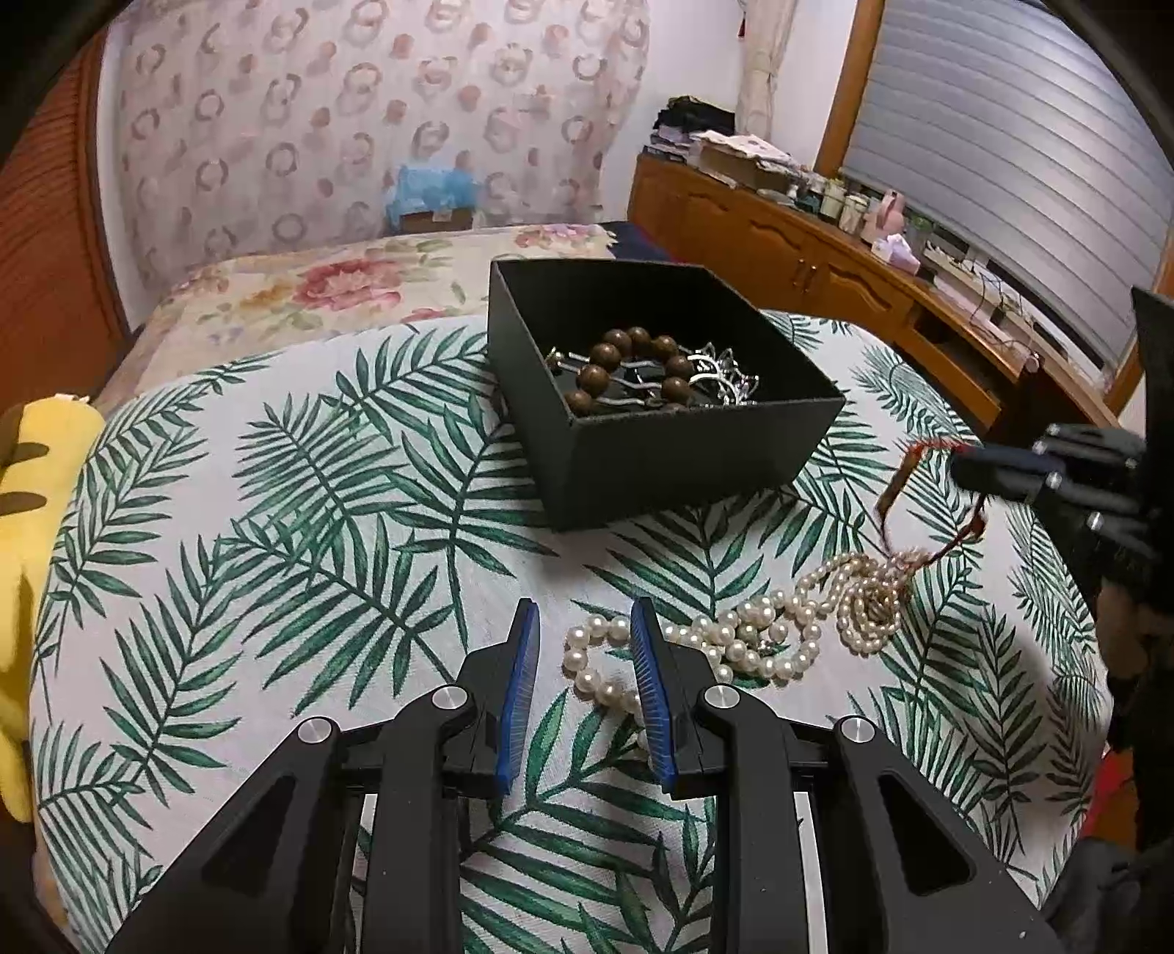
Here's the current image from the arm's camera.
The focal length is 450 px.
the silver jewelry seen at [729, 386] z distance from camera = 20.6 cm
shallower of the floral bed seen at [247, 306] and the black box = the black box
